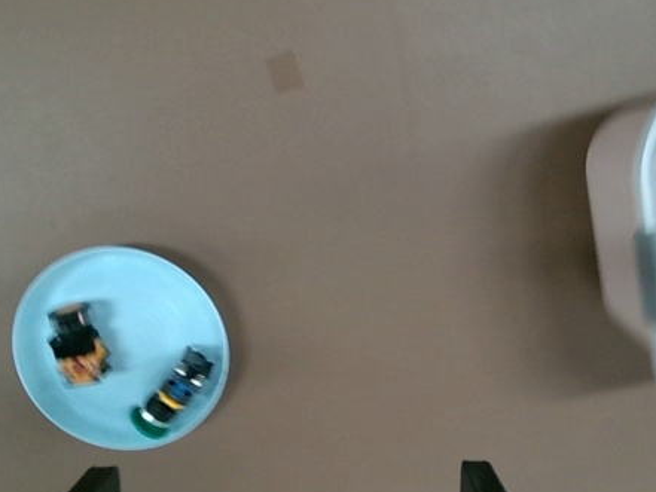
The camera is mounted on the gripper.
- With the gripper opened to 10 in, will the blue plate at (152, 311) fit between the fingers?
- Yes
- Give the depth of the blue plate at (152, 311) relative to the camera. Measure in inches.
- 20.0 in
